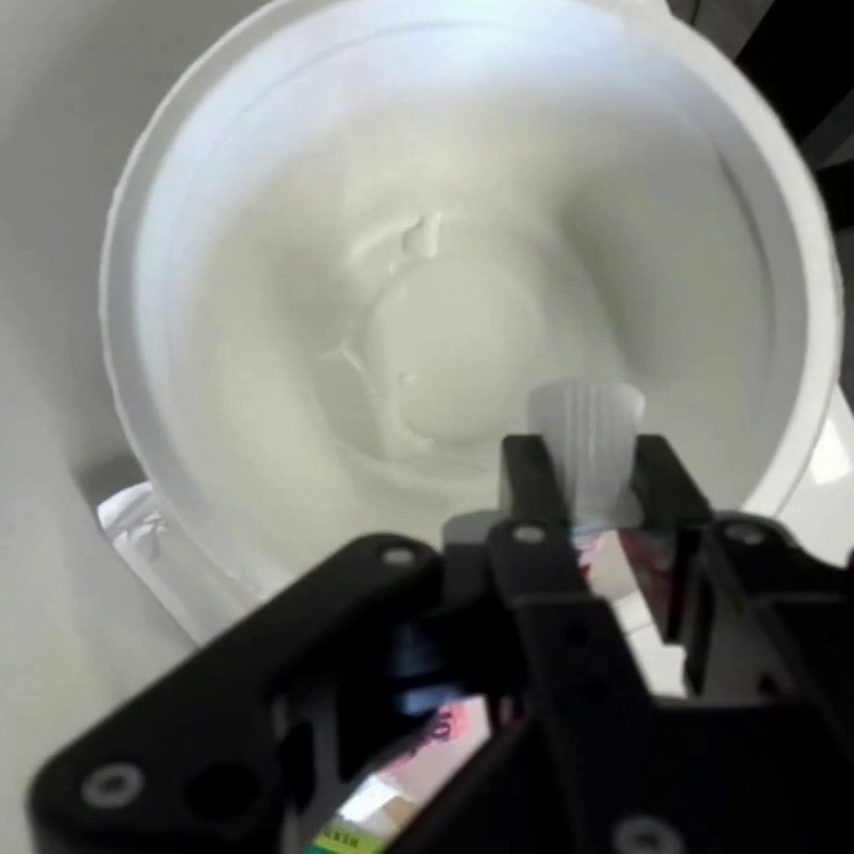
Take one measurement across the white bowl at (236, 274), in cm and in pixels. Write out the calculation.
Actual span ~ 15.9 cm
Opposite edges: (103, 340), (816, 186)
Span in the image = sqrt((816 - 103)**2 + (340 - 186)**2) = 729 px
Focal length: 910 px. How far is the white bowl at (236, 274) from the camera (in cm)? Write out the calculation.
Depth = focal length * actual span / span in the image = 910 * 15.9 / 729 = 19.8 cm
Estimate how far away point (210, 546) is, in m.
0.178
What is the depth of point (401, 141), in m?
0.240
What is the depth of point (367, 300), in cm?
24.4
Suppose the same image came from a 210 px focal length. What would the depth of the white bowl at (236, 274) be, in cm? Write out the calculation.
Depth = focal length * actual span / span in the image = 210 * 15.9 / 729 = 4.6 cm
